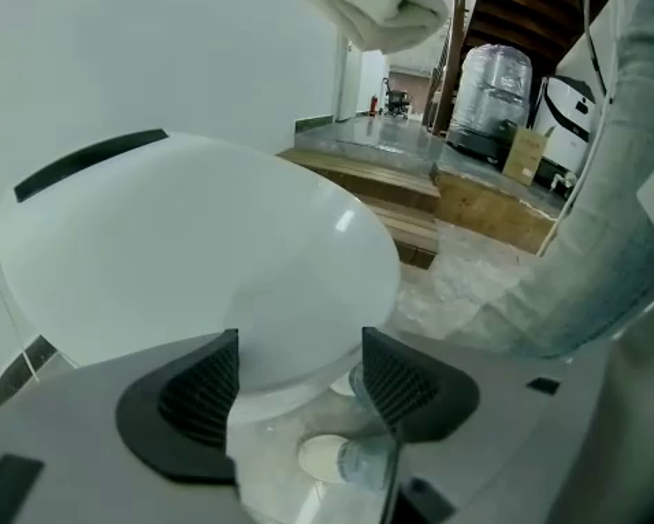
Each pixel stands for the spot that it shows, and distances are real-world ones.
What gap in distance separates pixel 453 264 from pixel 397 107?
4.397 m

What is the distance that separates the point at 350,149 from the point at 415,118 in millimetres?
3825

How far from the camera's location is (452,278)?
2.742 feet

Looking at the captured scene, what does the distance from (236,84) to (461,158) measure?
1636mm

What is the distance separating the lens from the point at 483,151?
146.5 centimetres

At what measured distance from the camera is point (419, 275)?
32.59 inches

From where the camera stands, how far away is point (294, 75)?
3.310 feet

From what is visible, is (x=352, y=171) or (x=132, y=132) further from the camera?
(x=352, y=171)

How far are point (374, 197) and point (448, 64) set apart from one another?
263.8 centimetres

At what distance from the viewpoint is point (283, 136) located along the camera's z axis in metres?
1.182

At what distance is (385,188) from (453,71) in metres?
2.564

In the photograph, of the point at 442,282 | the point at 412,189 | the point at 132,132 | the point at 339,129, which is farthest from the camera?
the point at 339,129

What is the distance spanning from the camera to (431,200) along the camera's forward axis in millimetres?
961

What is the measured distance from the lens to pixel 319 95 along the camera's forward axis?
141.6 cm

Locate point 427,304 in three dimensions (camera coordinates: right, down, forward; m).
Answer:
(0.365, 0.158, 0.728)

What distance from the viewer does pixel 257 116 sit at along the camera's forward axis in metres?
0.887

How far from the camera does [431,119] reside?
2545 millimetres

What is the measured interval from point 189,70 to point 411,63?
193.21 inches

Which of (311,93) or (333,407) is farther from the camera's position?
(311,93)

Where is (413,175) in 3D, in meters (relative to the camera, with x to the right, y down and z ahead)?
(0.521, -0.490, 1.114)

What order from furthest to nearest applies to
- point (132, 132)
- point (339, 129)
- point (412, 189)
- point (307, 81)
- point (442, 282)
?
1. point (339, 129)
2. point (307, 81)
3. point (412, 189)
4. point (442, 282)
5. point (132, 132)

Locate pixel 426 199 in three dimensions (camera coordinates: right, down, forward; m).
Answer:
(0.503, -0.302, 0.967)

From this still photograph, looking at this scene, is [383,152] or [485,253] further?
[383,152]
